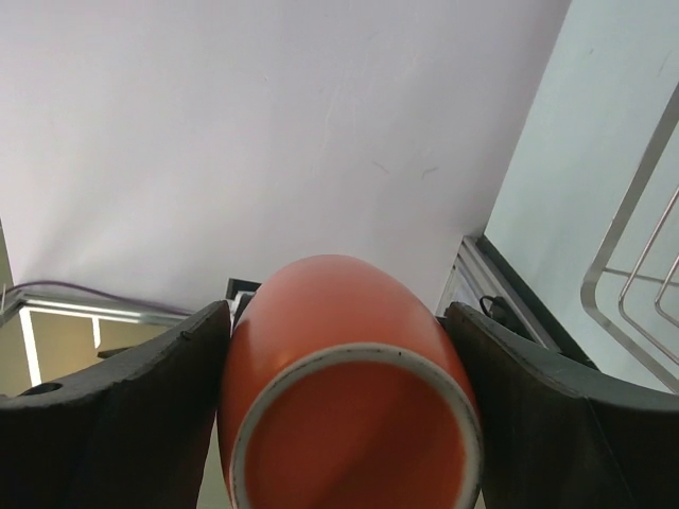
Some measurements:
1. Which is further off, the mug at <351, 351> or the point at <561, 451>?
The mug at <351, 351>.
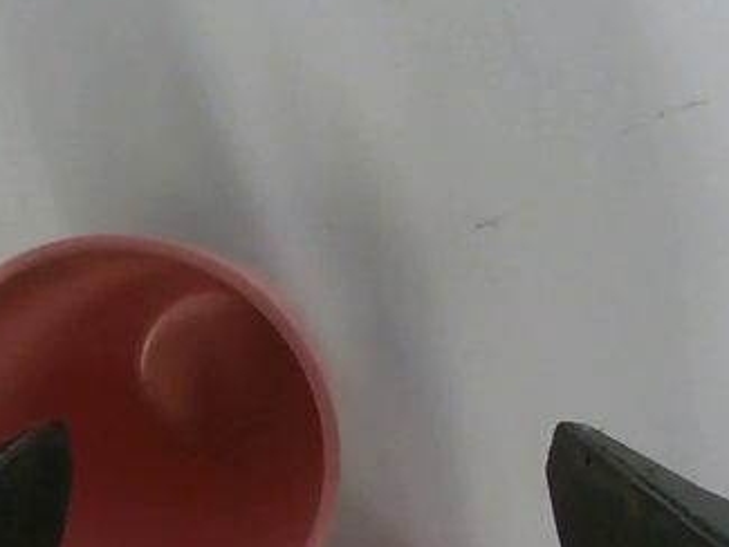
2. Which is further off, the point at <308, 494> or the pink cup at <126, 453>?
The pink cup at <126, 453>.
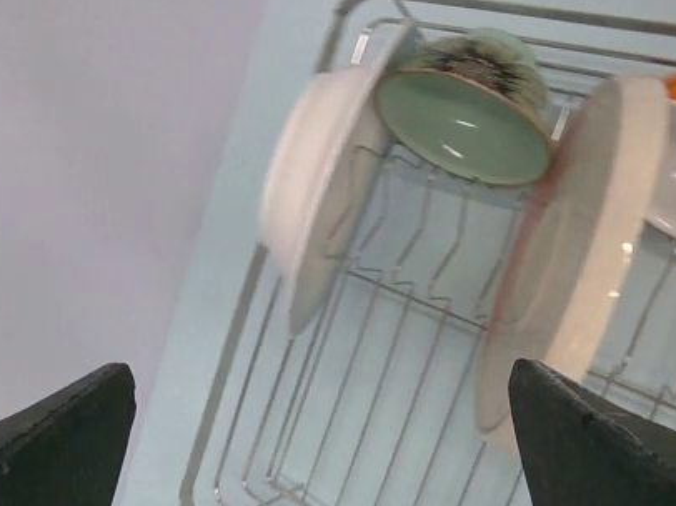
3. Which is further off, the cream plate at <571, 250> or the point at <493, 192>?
The point at <493, 192>.
